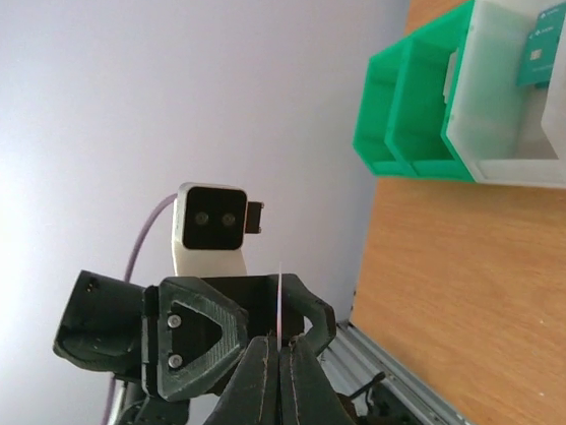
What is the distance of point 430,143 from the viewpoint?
0.518 meters

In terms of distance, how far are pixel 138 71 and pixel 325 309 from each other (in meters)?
0.604

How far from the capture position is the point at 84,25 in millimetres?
630

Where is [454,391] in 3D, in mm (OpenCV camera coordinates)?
(191, 199, 441)

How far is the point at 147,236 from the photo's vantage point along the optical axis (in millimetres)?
690

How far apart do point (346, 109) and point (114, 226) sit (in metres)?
0.467

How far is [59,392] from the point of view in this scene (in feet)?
2.280

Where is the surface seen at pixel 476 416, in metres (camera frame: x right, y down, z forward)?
(0.197, 0.209, 0.406)

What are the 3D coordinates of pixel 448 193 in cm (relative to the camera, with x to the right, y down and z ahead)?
(21.0, -2.4, 51.0)

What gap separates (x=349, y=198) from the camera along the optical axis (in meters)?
0.771

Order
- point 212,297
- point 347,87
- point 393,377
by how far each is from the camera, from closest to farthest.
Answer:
1. point 212,297
2. point 393,377
3. point 347,87

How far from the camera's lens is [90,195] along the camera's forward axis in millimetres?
661

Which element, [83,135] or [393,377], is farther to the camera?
[83,135]

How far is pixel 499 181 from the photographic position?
383 millimetres

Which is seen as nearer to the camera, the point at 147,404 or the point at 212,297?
the point at 212,297

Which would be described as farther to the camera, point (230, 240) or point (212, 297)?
point (230, 240)

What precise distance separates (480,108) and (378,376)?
14.85 inches

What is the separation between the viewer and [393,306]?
0.586 m

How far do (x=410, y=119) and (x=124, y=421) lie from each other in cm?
45.4

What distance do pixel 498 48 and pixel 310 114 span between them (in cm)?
38.2

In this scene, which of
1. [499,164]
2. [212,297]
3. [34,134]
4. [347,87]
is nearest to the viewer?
[212,297]

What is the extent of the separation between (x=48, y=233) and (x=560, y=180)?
0.697m

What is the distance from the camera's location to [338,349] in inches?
28.50
